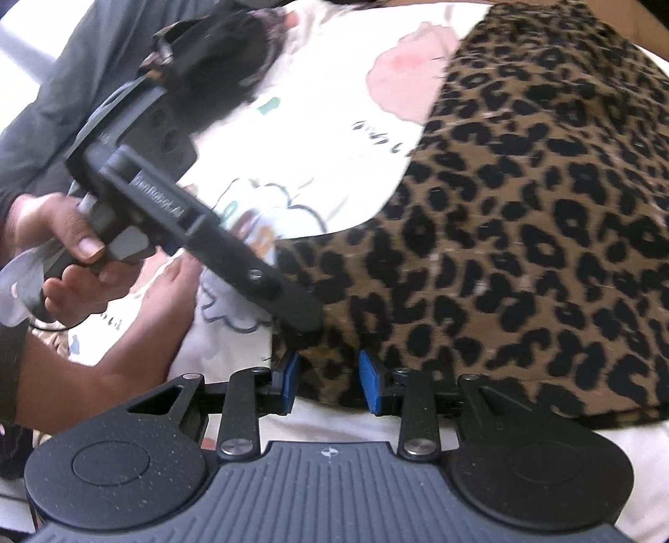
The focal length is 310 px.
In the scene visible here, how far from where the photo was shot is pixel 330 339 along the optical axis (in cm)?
17.5

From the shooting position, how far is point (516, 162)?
15.2 centimetres

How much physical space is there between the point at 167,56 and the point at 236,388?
2.039 ft

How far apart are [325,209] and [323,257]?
0.060m

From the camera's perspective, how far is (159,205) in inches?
4.80

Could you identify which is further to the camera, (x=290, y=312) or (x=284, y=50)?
(x=284, y=50)

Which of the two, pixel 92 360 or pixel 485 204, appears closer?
pixel 485 204

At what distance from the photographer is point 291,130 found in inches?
12.24

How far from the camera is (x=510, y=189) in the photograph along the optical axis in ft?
0.498

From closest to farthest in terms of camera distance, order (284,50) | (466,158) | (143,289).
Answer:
(466,158), (143,289), (284,50)

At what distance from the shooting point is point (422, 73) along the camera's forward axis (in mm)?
253

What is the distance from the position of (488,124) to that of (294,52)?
396mm

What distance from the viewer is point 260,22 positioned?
1.215ft

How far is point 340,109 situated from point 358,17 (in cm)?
28.2

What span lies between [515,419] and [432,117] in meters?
0.214

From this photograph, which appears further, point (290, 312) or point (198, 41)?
point (198, 41)

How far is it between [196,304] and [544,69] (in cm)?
37.2

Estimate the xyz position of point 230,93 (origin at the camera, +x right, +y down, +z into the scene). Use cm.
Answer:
(-16.1, -29.9, 40.2)

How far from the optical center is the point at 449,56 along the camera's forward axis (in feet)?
0.807

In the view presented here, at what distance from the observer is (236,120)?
391mm

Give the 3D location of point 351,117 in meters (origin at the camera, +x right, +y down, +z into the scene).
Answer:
(0.018, -0.162, 0.271)

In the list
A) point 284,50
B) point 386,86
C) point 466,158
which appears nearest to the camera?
point 466,158

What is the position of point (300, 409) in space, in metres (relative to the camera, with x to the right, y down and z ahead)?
(-0.020, 0.077, 0.178)
